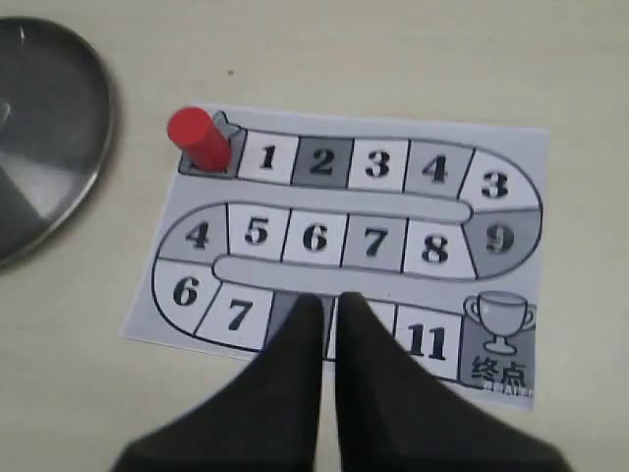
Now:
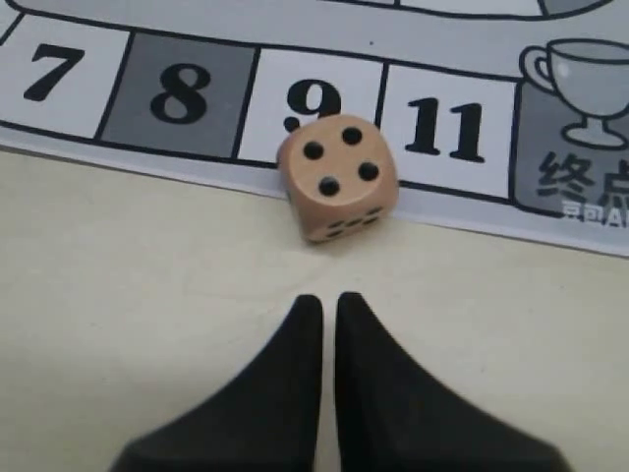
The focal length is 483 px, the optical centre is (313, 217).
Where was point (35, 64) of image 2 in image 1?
[232, 310]
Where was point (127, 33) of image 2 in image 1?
[272, 293]
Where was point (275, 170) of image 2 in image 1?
hidden
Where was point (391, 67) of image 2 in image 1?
[399, 307]
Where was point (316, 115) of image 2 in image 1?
hidden
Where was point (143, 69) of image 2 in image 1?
[281, 311]
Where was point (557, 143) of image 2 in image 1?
[481, 350]
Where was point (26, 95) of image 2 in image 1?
[229, 327]
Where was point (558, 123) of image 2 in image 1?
[481, 340]
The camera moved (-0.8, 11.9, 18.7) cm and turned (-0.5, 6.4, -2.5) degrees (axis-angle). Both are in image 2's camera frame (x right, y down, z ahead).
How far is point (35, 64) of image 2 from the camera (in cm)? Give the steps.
Same point in image 1: (232, 310)
Lens distortion: small
Without the rotation = (232, 310) rotated by (0.5, -6.4, 2.5) degrees = (171, 303)
Disparity in y = 303 − 64 = 239 px
Pixels from centre = 303 − 217 = 86 px
Depth = (focal length × move down − pixels from centre × move ahead) ÷ disparity = (483 × 11.9 − 86 × 18.7) ÷ 239 = (5747.7 − 1608.2) ÷ 239 = 4139.5 ÷ 239 = 17.3 cm
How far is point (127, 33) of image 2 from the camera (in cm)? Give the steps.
Same point in image 1: (272, 293)
Lens distortion: small
Without the rotation = (272, 293) rotated by (0.5, -6.4, 2.5) degrees = (214, 287)
Disparity in y = 287 − 33 = 254 px
Pixels from centre = 287 − 217 = 70 px
Depth = (focal length × move down − pixels from centre × move ahead) ÷ disparity = (483 × 11.9 − 70 × 18.7) ÷ 254 = (5747.7 − 1309) ÷ 254 = 4438.7 ÷ 254 = 17.5 cm
